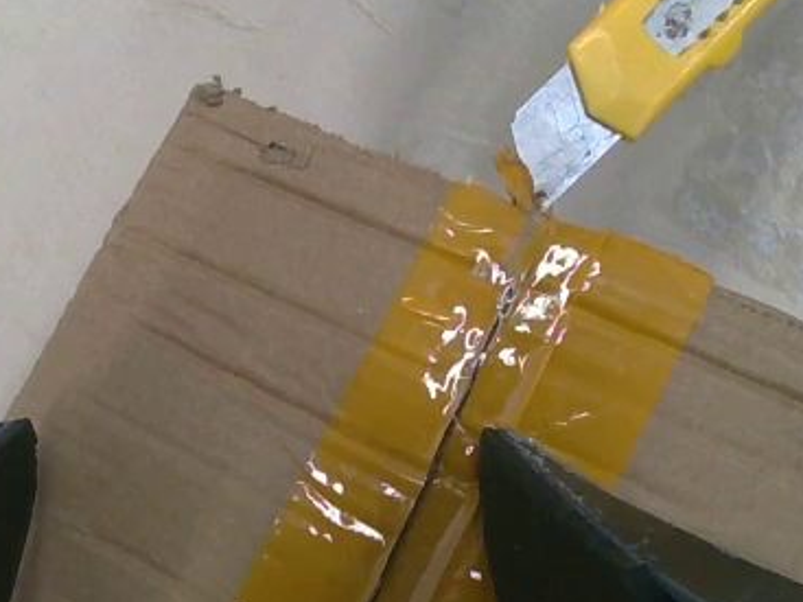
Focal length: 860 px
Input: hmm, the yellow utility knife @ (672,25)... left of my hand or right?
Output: Right.
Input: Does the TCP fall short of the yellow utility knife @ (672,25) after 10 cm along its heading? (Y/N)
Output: N.
